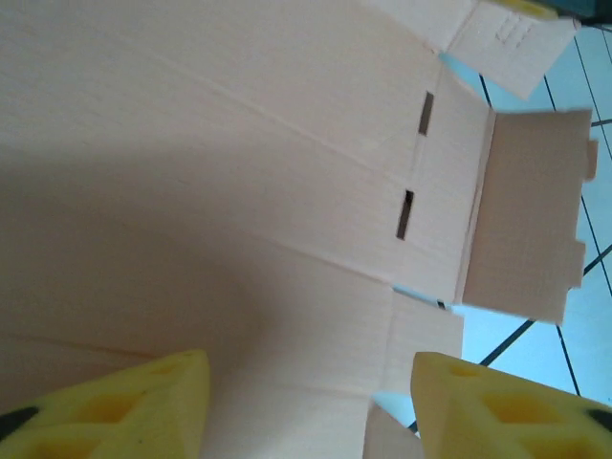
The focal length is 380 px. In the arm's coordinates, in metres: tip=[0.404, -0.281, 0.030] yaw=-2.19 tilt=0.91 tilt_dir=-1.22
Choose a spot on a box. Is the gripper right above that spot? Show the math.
Box: at (230, 171)
Spot straight below the gripper: (265, 362)
Offset right in the picture ≈ -0.015 m
Offset up in the picture ≈ 0.056 m
Picture right, in the arm's axes = (cos(yaw), sin(yaw)) = (cos(-2.19), sin(-2.19)) = (-0.580, -0.814)
Picture up, in the arm's axes = (-sin(yaw), cos(yaw)) = (0.814, -0.580)
Move = offset right × picture right + offset up × picture up = -0.015 × (-0.580, -0.814) + 0.056 × (0.814, -0.580) = (0.054, -0.020) m
Goal = tip + move = (0.404, -0.281) + (0.054, -0.020) = (0.458, -0.301) m
Distance to move = √(0.054² + (-0.020)²) = 0.058 m
Lined up (within 0.02 m)? 0.058 ≥ 0.02, so no
